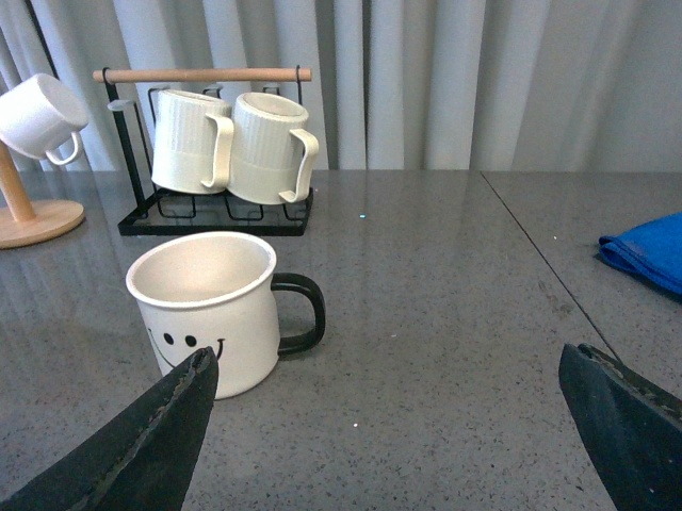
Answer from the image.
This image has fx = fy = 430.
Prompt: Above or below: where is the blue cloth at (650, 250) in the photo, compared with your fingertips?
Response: above

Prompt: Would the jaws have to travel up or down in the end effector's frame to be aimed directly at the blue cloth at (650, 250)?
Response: down

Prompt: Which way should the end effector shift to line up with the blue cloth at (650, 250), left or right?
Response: right

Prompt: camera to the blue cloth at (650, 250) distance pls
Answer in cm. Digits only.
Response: 42.1

